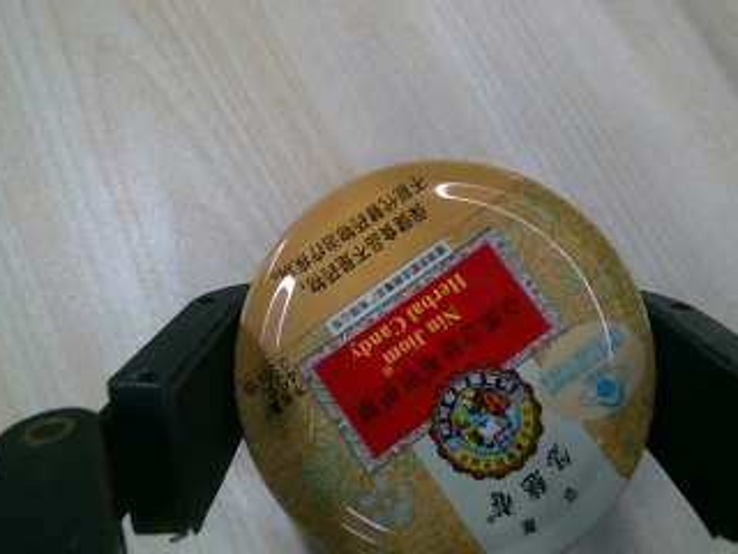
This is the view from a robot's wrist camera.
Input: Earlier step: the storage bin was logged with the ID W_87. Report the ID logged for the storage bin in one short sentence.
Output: The storage bin was logged with the ID W_87.
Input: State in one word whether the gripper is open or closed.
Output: Open
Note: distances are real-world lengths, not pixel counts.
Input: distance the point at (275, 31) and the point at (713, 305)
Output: 115 millimetres.
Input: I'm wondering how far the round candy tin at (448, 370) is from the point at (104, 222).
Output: 84 millimetres.
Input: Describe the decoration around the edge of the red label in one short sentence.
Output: The red label has a patterned silver-grey border.
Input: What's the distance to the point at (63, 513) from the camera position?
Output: 49 millimetres.
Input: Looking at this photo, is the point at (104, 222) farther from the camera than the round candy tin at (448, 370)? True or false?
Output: True.
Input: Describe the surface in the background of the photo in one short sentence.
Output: It is a pale surface with a light wood grain.
